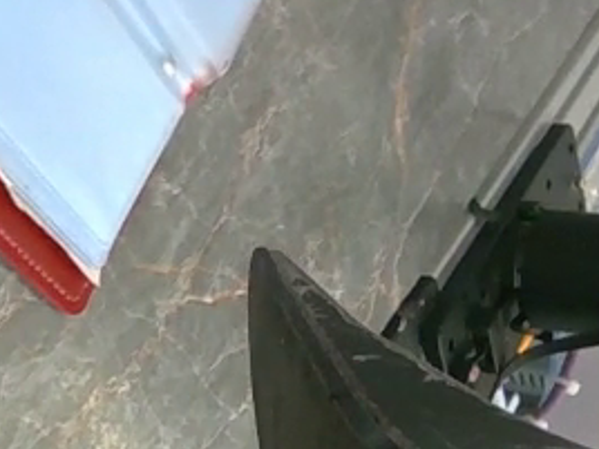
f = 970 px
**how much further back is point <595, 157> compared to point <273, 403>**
0.528 m

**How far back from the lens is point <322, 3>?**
0.372 m

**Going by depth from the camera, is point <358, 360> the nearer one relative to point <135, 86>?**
yes

